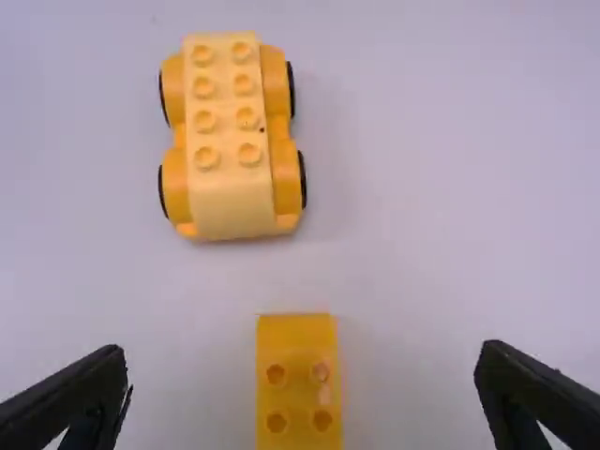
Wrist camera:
How much approach distance remains between the fingertips and the small yellow block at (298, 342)?
[1] 50 millimeters [2] 34 millimeters
[2] 34 millimeters
Which direction and how far sideways to align the fingertips with the small yellow block? A rough figure will do.
Left by 2 millimeters
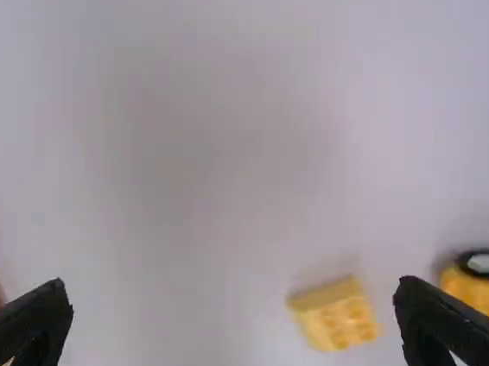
How much approach distance remains between the fingertips and the yellow brick?
[1] 154 millimeters [2] 71 millimeters
[2] 71 millimeters
Which direction and how far sideways to align the fingertips with the yellow brick?
[1] left by 60 millimeters [2] right by 60 millimeters
[2] right by 60 millimeters
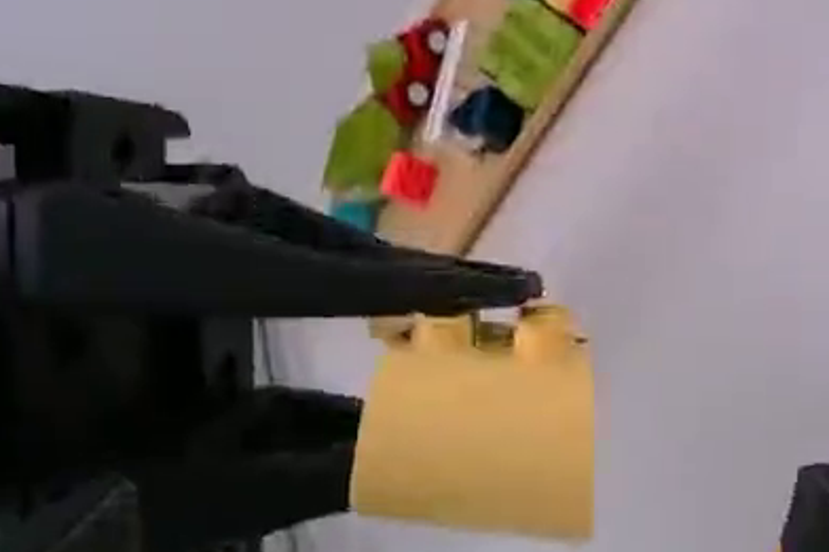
How much approach distance remains between the fingertips and the yellow block at (476, 440)?
[1] 29 millimeters [2] 17 millimeters
[2] 17 millimeters
